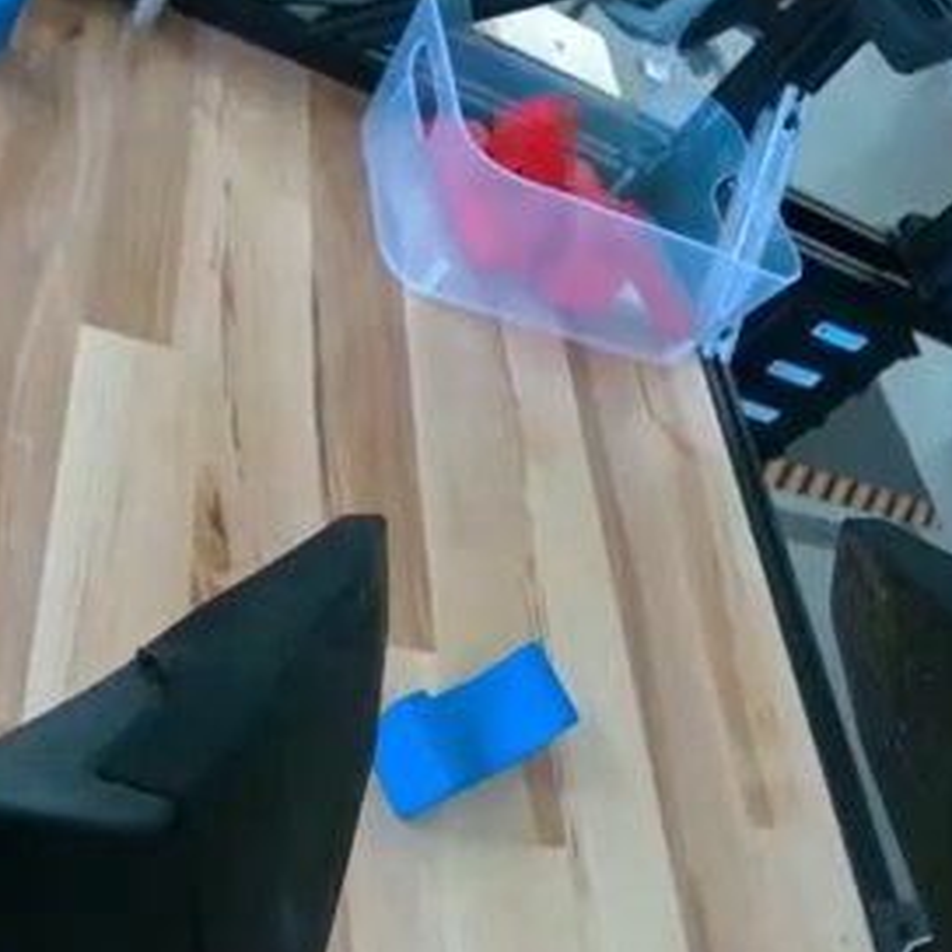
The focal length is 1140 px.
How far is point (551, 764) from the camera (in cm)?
38.9
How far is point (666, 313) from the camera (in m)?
0.544
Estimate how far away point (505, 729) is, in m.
0.358
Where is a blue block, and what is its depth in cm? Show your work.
Pixel: (463, 733)
Endpoints: (449, 690), (492, 774)
Span in the image = sqrt((492 - 449)^2 + (774 - 690)^2) = 94 px
Real span: about 2.9 cm
Distance = focal length * real span / span in the image = 1140 * 2.9 / 94 = 35.2 cm
